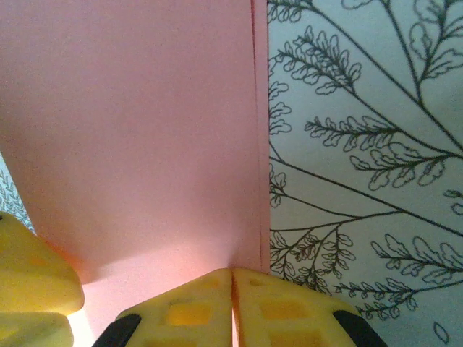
[INFO] tool tip to the pink paper at (x=134, y=133) along axis (cm): 1.2
[INFO] the pink paper at (x=134, y=133) left-right offset from the gripper axis (cm): left 3.1
[INFO] Up/down to aim the fingers at the pink paper at (x=134, y=133) (camera frame): up
